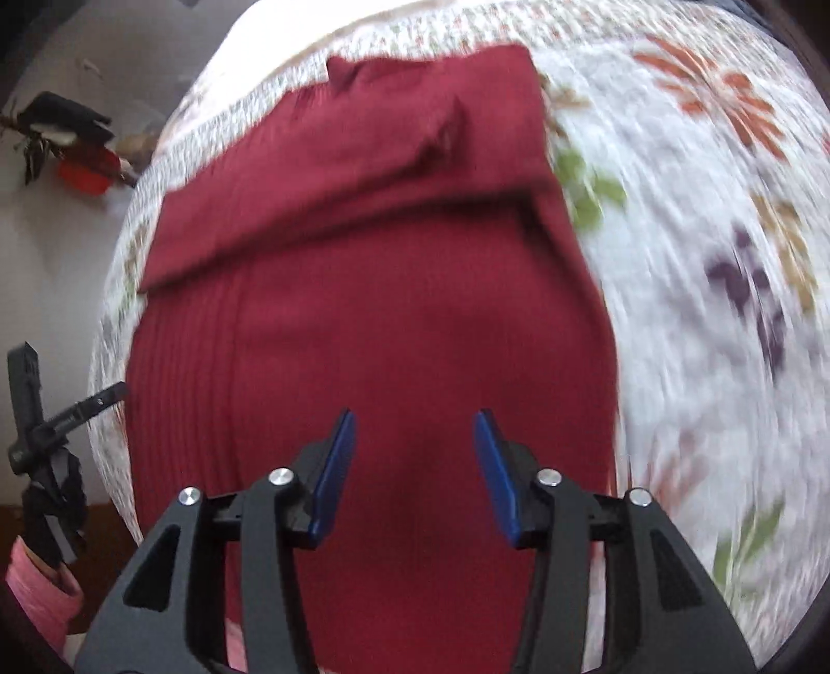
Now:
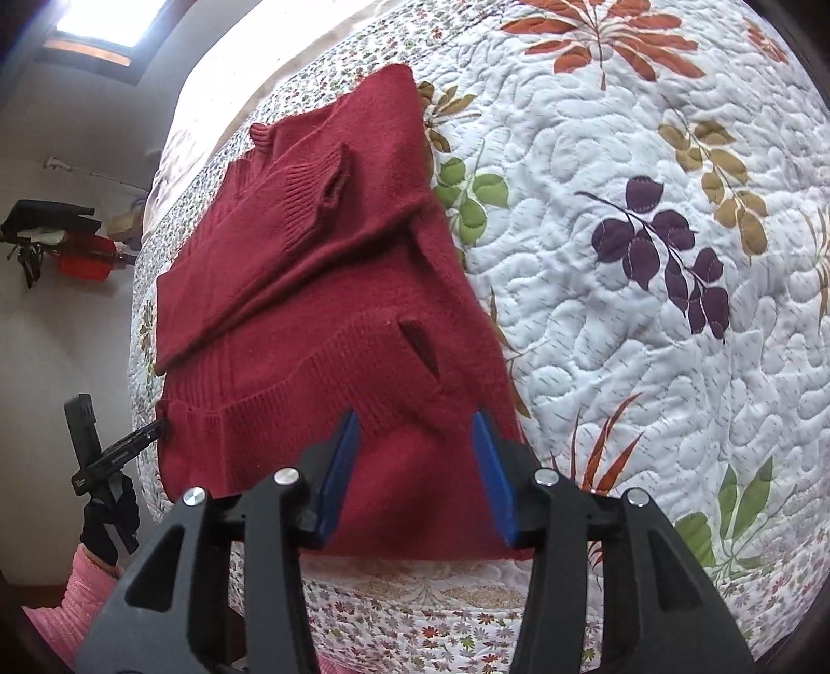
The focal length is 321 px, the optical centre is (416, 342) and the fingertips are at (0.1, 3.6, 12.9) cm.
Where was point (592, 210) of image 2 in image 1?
[705, 238]
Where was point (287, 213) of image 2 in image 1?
[368, 146]
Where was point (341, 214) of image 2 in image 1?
[442, 161]
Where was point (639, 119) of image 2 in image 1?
[738, 179]
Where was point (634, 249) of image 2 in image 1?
[734, 280]
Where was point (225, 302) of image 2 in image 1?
[253, 226]
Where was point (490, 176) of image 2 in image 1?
[610, 178]
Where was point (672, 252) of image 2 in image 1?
[757, 294]
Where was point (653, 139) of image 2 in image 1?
[748, 201]
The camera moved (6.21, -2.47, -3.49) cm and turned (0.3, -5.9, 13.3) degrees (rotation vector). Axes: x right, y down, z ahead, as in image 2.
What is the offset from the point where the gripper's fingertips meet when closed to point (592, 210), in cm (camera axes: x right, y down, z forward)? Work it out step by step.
Same point in image 1: (705, 238)
Lens distortion: too large to triangulate
Estimated depth ~ 13.0 cm
Right of the camera ~ 8.6 cm
Down from the camera ~ -6.4 cm
From the fingertips = (right, down, depth) - fingertips = (8.6, -6.4, 13.0) - (0.1, 3.6, 12.9) = (8.5, -10.0, 0.1) cm
If I closed now, would that point be between the fingertips? no
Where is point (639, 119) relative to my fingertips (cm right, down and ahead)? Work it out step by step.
Same point in image 1: (738, 179)
Lens distortion: too large to triangulate
Estimated depth ~ 11.7 cm
Right of the camera ~ 13.0 cm
Down from the camera ~ -13.0 cm
From the fingertips = (right, down, depth) - fingertips = (13.0, -13.0, 11.7) - (0.1, 3.6, 12.9) = (12.9, -16.6, -1.2) cm
If I closed now, would that point be between the fingertips? no
